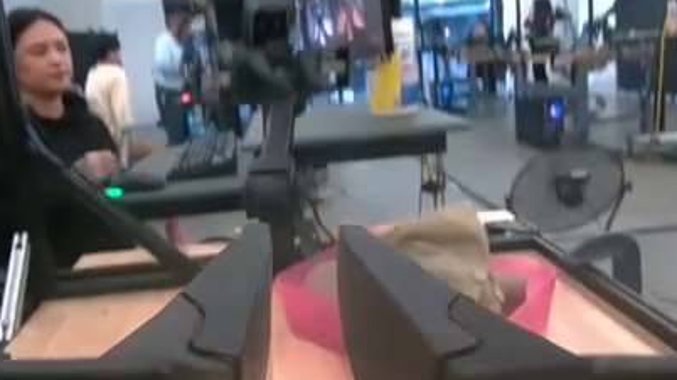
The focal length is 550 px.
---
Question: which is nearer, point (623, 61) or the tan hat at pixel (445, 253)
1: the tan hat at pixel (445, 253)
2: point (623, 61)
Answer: 1

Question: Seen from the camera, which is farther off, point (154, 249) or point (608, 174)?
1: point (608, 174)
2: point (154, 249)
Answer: 1

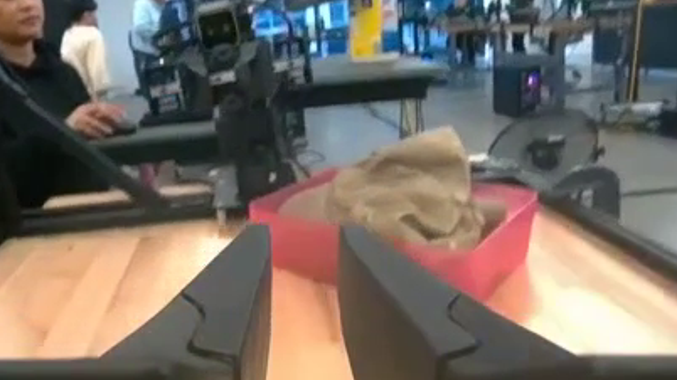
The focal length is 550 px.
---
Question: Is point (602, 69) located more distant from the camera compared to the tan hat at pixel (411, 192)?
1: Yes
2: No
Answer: 1

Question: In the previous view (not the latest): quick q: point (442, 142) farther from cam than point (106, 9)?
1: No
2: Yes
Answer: 1

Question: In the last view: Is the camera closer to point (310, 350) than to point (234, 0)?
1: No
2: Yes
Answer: 2

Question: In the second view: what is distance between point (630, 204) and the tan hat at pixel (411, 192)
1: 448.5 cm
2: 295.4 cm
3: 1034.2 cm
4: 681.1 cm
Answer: 2

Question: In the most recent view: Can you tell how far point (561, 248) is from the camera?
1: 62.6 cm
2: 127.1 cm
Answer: 1

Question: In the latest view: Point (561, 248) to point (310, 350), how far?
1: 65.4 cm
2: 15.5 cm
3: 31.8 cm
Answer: 3

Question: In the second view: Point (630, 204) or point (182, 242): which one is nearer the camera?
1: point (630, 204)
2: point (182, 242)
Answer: 2

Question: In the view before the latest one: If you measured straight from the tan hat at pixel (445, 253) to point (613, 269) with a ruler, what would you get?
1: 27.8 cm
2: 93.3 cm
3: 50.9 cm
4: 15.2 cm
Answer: 1

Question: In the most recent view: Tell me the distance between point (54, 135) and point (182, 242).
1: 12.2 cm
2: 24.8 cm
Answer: 2

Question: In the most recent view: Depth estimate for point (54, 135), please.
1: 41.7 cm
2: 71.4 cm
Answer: 2

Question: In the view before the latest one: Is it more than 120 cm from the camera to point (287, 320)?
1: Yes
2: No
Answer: 2

